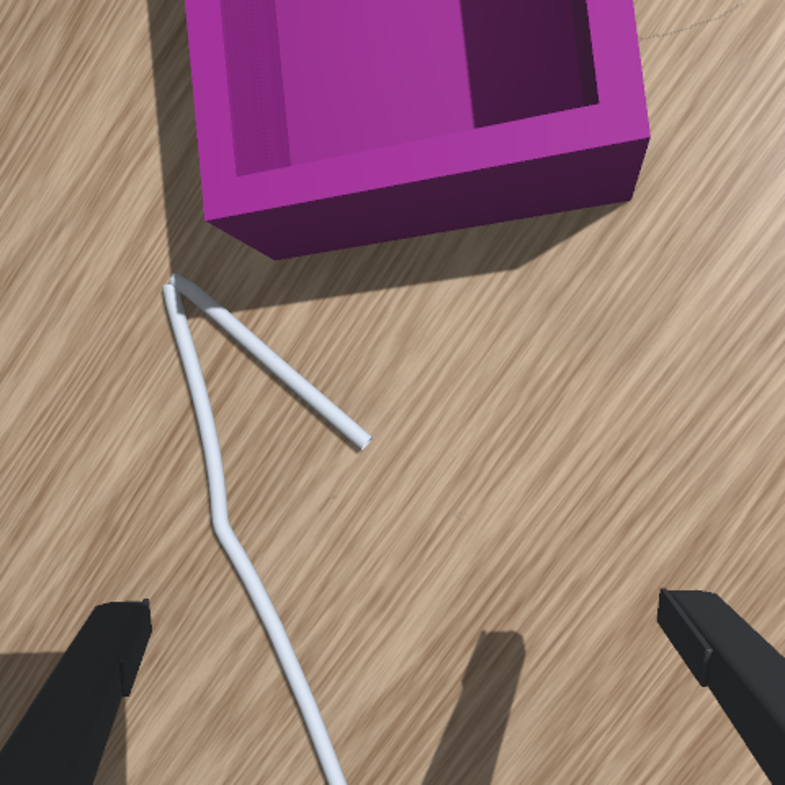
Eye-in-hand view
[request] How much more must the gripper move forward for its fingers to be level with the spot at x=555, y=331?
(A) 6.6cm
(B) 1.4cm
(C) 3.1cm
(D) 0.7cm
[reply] A
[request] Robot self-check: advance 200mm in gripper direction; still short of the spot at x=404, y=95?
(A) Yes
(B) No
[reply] B
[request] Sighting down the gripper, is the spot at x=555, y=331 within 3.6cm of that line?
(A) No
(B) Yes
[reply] A
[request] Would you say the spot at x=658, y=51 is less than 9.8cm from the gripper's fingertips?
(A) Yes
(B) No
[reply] B
